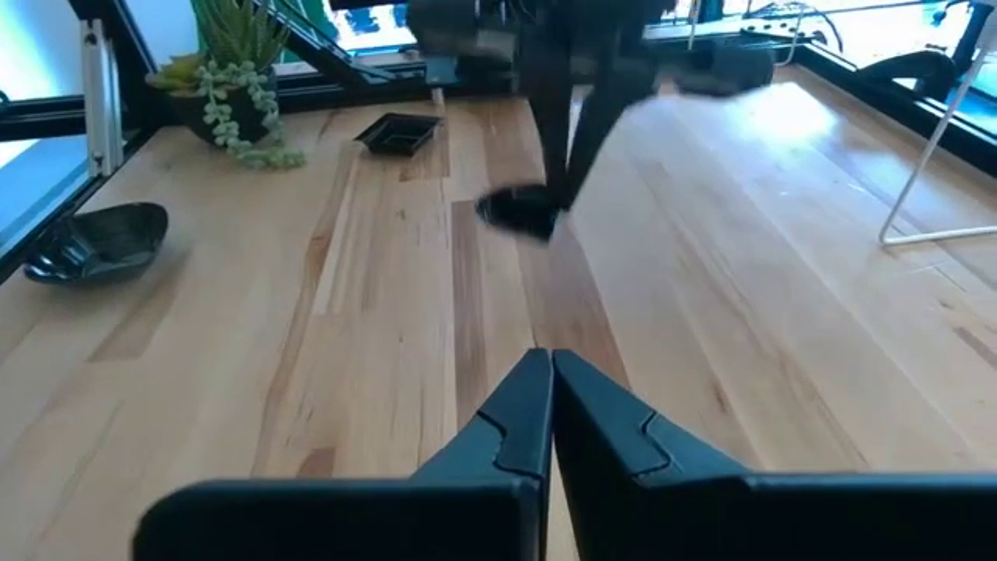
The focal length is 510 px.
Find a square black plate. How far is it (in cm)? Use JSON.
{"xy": [399, 133], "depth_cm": 47.8}
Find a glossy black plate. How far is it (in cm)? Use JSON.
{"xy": [98, 248], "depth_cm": 35.4}
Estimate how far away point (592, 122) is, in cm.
26.4
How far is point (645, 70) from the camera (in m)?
0.253
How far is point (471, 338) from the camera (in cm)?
28.5
